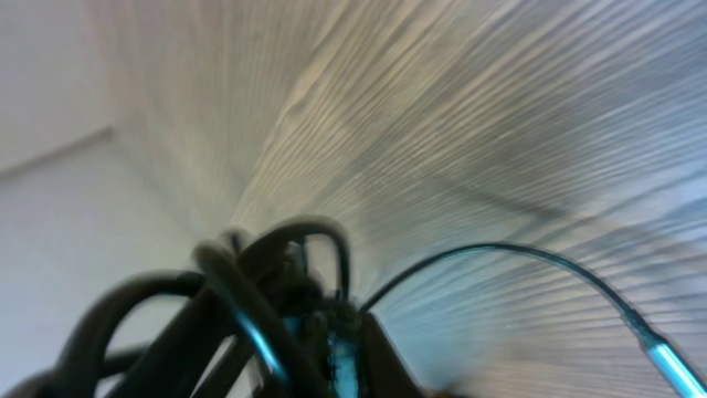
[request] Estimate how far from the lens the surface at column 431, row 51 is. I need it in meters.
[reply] 0.183 meters, roughly.
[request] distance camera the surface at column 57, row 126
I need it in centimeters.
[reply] The depth is 71.1 centimeters.
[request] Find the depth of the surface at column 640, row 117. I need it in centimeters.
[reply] It's 14.0 centimeters away.
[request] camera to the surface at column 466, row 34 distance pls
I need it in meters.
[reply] Estimated at 0.166 meters.
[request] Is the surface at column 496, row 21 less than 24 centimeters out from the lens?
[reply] yes
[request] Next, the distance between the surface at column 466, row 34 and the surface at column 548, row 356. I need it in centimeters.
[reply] About 23.2 centimeters, straight-line.
